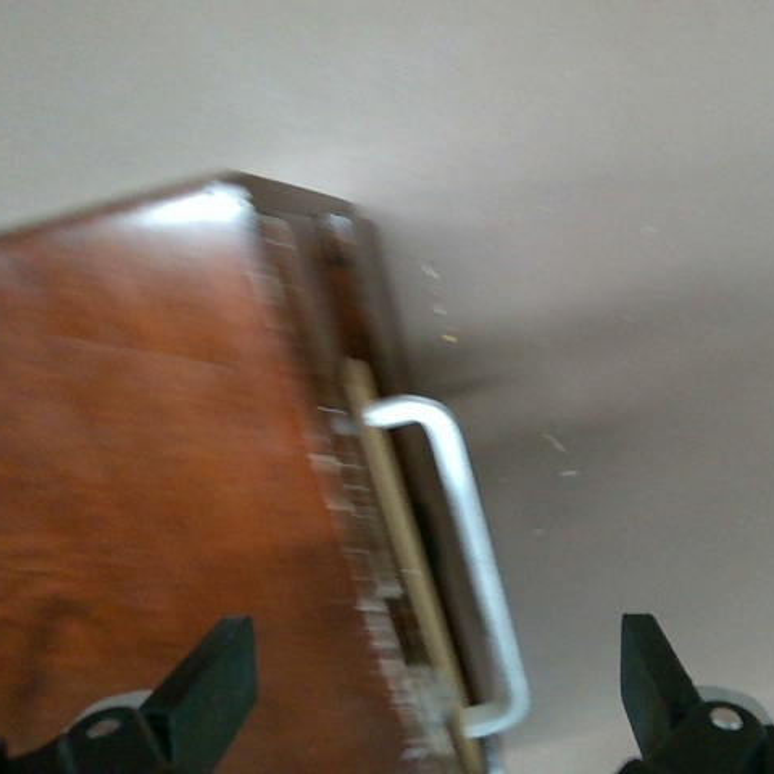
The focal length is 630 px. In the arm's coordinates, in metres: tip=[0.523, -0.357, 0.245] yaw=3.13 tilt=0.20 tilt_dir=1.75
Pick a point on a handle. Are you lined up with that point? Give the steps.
Handle: at (489, 718)
Spot straight below the gripper: (442, 480)
Offset right in the image ≈ 0.017 m
Offset up in the image ≈ -0.115 m
Image right, in the arm's axes = (cos(yaw), sin(yaw)) = (cos(3.13), sin(3.13)) = (-1.000, 0.012)
Image up, in the arm's axes = (-sin(yaw), cos(yaw)) = (-0.012, -1.000)
Move = offset right × image right + offset up × image up = 0.017 × (-1.000, 0.012) + (-0.115) × (-0.012, -1.000) = (-0.016, 0.115) m
Goal = tip + move = (0.523, -0.357) + (-0.016, 0.115) = (0.507, -0.242) m
Length of the move = √((-0.016)² + 0.115²) = 0.116 m
Lined up (within 0.02 m)? 0.116 ≥ 0.02, so no
